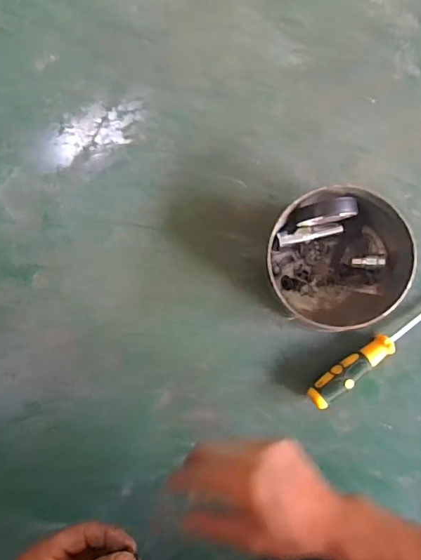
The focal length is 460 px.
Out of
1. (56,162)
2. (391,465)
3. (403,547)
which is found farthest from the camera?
(56,162)

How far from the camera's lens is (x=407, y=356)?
533 mm

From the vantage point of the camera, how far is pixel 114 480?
0.531m

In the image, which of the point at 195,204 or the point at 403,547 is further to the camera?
the point at 195,204

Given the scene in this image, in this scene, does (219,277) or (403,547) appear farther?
(219,277)

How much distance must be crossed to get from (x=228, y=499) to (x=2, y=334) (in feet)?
1.160

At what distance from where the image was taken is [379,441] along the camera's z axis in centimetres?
52.2

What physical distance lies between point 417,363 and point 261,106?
0.366 metres

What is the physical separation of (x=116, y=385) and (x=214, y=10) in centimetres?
48.8

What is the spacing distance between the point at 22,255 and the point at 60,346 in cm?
12.1

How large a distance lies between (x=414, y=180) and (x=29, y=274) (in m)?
0.483

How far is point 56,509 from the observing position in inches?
20.47

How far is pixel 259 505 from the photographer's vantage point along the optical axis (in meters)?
0.325

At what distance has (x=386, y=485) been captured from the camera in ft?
1.685

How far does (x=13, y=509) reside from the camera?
52.0cm

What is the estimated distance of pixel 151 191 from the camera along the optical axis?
58.2 cm

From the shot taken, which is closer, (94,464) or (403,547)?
(403,547)

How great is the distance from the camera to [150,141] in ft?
1.951

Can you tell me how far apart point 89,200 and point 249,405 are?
31.6 cm

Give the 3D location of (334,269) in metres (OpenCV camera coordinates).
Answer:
(0.147, -0.012, 0.547)

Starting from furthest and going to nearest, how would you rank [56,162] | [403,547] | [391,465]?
[56,162] > [391,465] > [403,547]

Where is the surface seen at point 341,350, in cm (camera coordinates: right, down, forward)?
(15.5, 8.4, 53.8)

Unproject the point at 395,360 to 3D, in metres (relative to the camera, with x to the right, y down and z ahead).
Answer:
(0.217, 0.095, 0.531)
